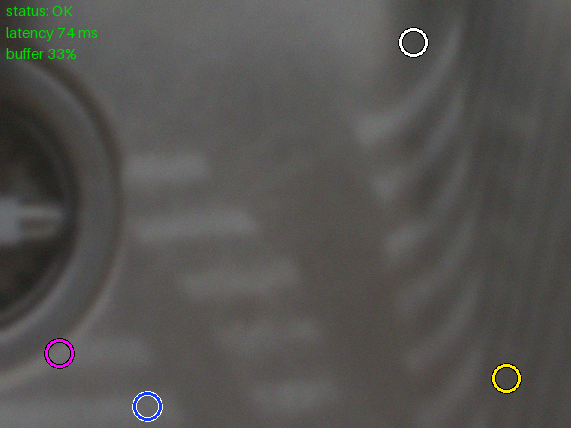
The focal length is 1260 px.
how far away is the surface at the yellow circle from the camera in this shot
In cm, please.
38.3 centimeters
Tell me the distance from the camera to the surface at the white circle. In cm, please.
41.5 centimeters
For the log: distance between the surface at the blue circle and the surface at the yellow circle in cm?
11.6 centimeters
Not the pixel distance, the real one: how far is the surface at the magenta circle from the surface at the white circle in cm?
15.4 centimeters
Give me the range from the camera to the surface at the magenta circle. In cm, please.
41.3 centimeters
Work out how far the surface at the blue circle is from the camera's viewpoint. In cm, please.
41.4 centimeters
